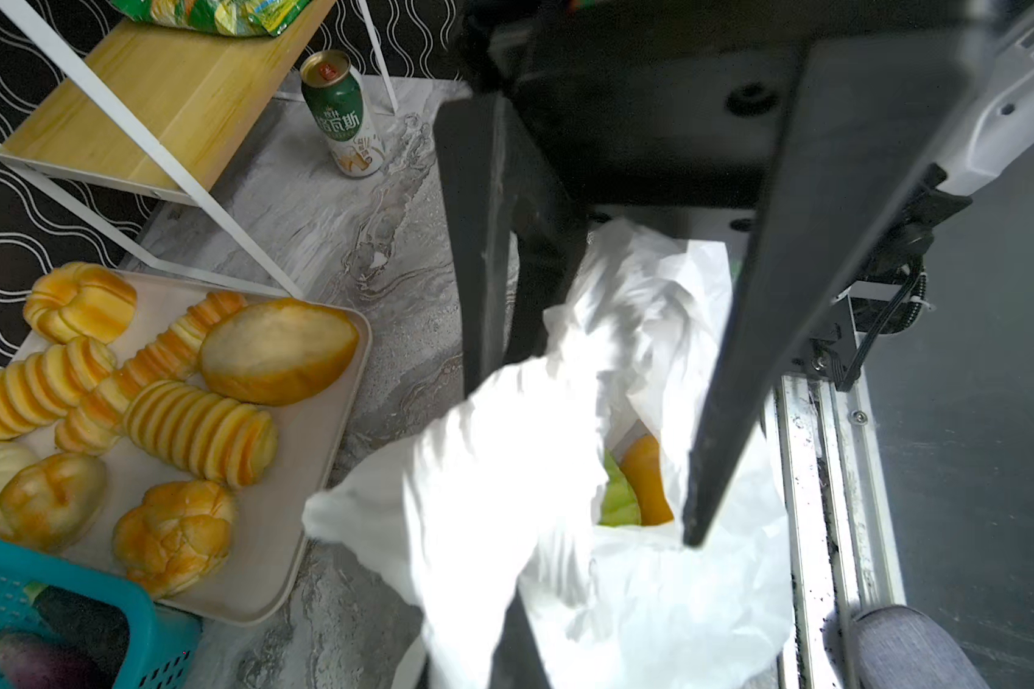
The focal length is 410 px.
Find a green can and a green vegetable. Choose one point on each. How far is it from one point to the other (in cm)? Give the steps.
Green can: pixel (333, 92), depth ≈ 42.1 cm
Green vegetable: pixel (89, 622), depth ≈ 30.7 cm
Gap across the image ≈ 45.9 cm
Depth gap = 42.1 - 30.7 = 11.4 cm
Distance = √(gap across the image² + depth gap²) = √(45.9² + 11.4²) = 47.3 cm
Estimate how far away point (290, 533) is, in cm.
35.3
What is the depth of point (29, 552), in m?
0.268
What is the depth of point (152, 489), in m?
0.342
